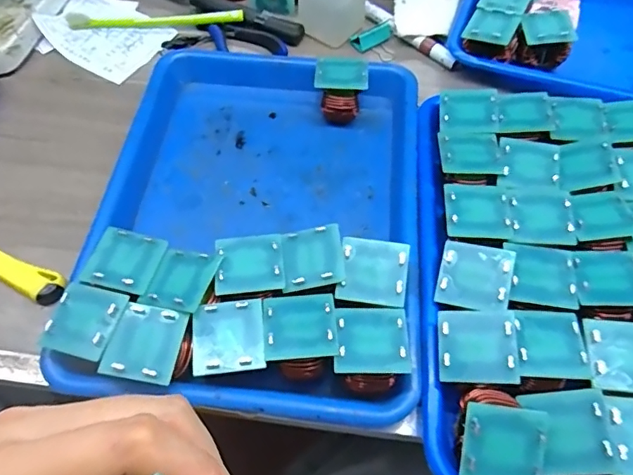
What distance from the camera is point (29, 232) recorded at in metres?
0.411

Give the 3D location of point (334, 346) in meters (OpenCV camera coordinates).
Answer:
(0.011, 0.068, 0.313)

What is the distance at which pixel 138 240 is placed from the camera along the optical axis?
14.12 inches

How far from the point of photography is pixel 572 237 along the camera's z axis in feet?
1.181

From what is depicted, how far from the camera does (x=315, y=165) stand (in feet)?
1.482

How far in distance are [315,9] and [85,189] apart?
296mm

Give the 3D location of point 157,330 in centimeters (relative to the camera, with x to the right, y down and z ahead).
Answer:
(-10.3, 6.0, 32.3)

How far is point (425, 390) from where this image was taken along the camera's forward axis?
0.318 metres

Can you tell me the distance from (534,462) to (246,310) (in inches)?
7.56

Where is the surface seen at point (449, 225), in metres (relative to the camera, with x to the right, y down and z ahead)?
(0.097, -0.009, 0.363)

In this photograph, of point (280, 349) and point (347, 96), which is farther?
point (347, 96)

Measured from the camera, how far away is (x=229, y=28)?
542 mm

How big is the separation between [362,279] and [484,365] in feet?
0.312

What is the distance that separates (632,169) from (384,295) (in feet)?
0.748

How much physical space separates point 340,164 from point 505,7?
239 millimetres

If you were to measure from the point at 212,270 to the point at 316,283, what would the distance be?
0.072m

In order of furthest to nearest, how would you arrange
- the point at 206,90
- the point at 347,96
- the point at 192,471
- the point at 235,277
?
the point at 206,90, the point at 347,96, the point at 235,277, the point at 192,471

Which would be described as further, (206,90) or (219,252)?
(206,90)

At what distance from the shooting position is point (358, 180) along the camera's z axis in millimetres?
444

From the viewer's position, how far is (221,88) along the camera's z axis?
0.506m

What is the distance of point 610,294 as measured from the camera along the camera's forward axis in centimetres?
33.4

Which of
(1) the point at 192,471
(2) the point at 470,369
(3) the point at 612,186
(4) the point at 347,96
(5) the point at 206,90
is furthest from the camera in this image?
(5) the point at 206,90

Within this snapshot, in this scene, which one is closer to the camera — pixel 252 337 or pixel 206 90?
pixel 252 337
